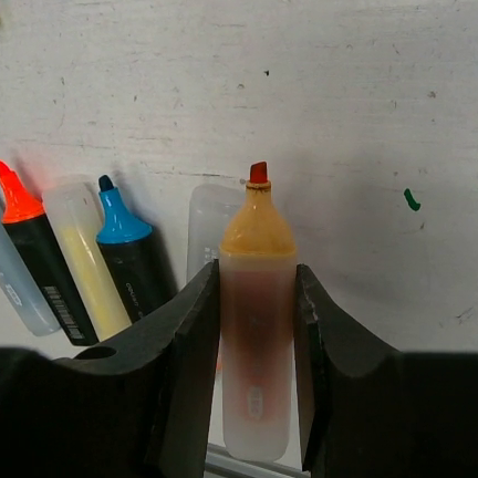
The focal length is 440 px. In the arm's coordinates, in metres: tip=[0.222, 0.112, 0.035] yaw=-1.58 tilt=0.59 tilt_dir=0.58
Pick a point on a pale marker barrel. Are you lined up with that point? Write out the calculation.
Pale marker barrel: at (256, 239)
Where the gripper would land: (259, 273)
Offset right in the image ≈ 0.005 m
Offset up in the image ≈ 0.020 m
Image right, in the arm's axes = (cos(yaw), sin(yaw)) = (cos(-1.58), sin(-1.58)) = (-0.009, -1.000)
Image up, in the arm's axes = (-sin(yaw), cos(yaw)) = (1.000, -0.009)
Move = offset right * image right + offset up * image up = 0.005 * (-0.009, -1.000) + 0.020 * (1.000, -0.009) = (0.020, -0.005) m
Target = tip + move = (0.222, 0.112) + (0.020, -0.005) = (0.242, 0.107) m
Distance to move = sqrt(0.020^2 + (-0.005)^2) = 0.021 m
Lined up (within 0.02 m)? 0.021 >= 0.02, so no
